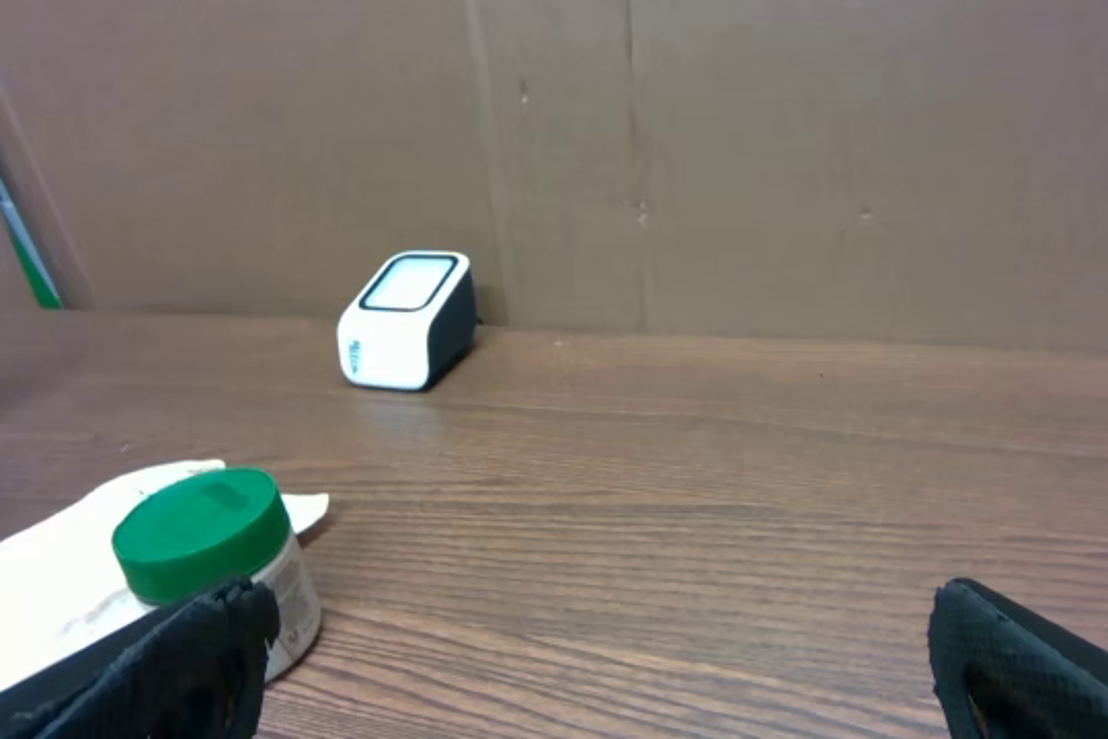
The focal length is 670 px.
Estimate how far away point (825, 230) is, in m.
0.57
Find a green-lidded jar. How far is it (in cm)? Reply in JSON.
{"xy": [206, 532], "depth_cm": 27.9}
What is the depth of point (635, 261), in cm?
63.2
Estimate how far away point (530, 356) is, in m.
0.62
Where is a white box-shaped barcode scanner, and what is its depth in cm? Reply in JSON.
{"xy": [407, 325], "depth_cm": 55.3}
